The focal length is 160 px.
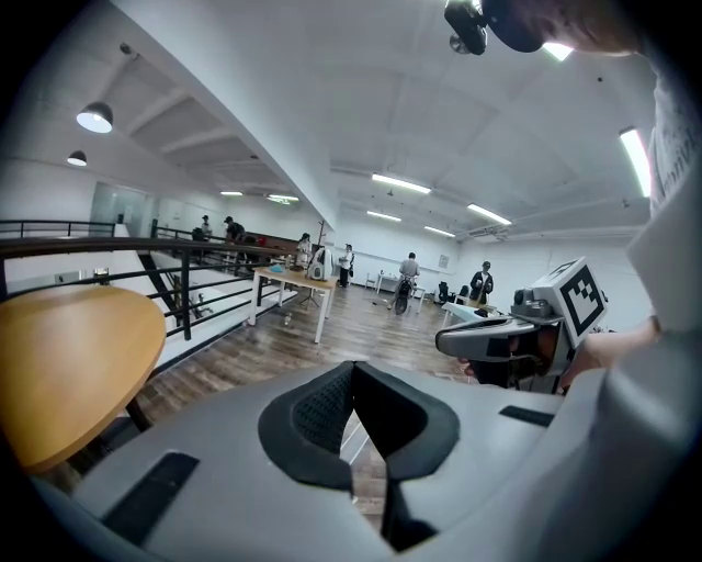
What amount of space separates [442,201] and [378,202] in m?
2.20

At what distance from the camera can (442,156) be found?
2.65 metres

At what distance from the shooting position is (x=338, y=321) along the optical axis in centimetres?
288.8

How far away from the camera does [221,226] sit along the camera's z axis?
5104 mm

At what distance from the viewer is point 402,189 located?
4402 mm

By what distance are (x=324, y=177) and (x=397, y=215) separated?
10.292ft

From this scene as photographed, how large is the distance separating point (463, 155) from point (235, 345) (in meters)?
4.67

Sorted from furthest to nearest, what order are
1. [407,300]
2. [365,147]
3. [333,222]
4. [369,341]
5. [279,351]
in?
[333,222] → [407,300] → [365,147] → [369,341] → [279,351]

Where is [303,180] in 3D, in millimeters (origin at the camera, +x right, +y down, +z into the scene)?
(-901, -1819, 2706)

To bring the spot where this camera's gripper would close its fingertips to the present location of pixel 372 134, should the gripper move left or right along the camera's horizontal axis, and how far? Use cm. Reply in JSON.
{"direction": "right", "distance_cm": 37.2}

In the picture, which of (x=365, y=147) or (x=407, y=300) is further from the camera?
(x=407, y=300)

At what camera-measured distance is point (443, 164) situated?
2.88 m

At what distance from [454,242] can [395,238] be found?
7.854 ft

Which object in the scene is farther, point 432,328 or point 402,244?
point 402,244

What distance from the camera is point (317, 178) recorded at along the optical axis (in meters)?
3.29

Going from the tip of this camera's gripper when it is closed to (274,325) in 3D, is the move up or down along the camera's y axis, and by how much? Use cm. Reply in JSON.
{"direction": "down", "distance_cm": 58.2}

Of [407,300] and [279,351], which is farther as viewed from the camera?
[407,300]

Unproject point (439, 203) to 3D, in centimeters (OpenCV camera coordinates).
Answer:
(273.2, -240.9, 462.2)

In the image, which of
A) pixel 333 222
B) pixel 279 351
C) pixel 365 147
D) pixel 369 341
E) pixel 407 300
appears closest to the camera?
pixel 279 351

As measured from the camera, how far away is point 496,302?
4.15 metres

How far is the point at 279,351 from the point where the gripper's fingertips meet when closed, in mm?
1830

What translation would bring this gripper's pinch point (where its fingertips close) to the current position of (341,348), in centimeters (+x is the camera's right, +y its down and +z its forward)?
(-14.6, 81.3, 188.9)

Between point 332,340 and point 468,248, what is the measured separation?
6546 millimetres

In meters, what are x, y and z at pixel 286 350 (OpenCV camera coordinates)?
(-0.716, 0.773, 1.659)

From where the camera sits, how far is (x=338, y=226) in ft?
19.41

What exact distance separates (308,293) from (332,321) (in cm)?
168.0

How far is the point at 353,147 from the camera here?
310.1cm
